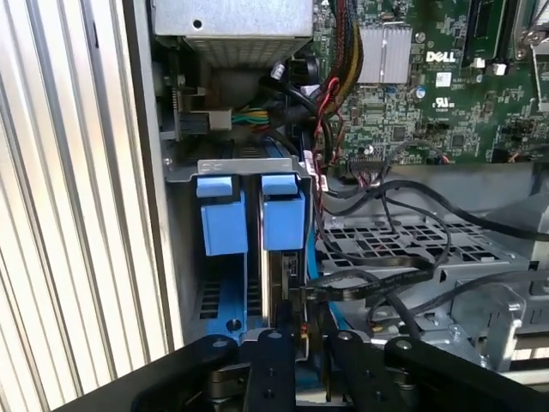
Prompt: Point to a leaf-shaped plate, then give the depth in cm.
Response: There isn't a leaf-shaped plate in this view.

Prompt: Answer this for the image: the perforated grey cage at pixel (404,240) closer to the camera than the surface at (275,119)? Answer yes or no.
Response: No

